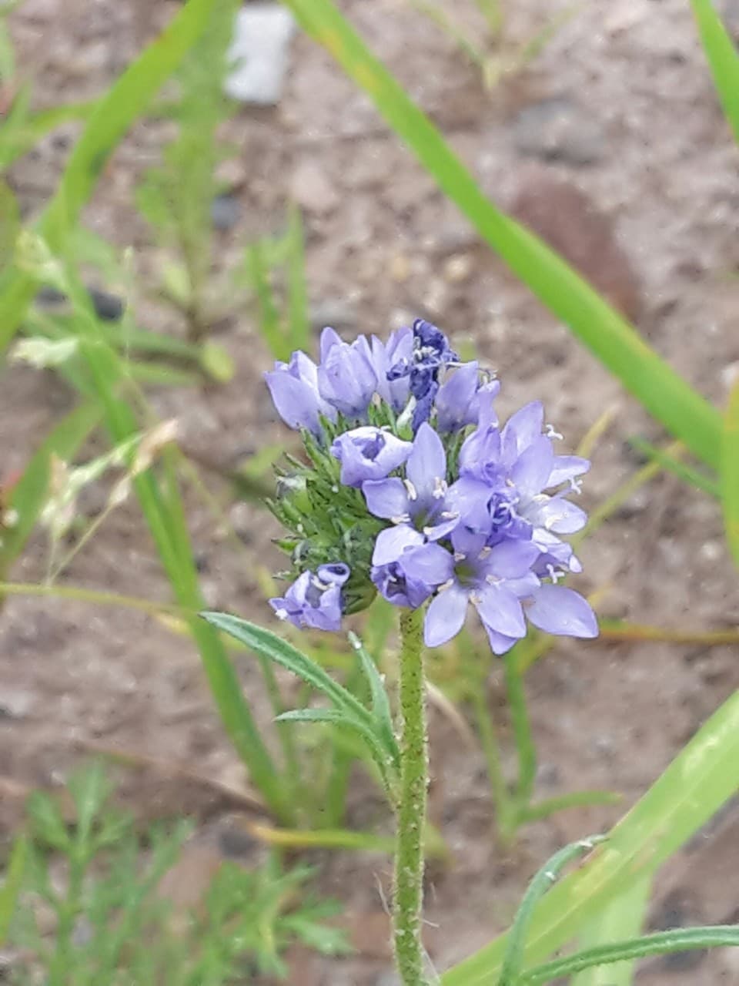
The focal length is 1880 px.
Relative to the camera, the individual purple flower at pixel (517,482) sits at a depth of 13 cm.
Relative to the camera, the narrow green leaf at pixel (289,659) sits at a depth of 14 cm.
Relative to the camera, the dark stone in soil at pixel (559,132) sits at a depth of 25 cm.
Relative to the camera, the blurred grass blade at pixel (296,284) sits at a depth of 20 cm.
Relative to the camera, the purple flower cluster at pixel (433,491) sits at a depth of 13 cm.
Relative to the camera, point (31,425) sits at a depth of 23 cm.
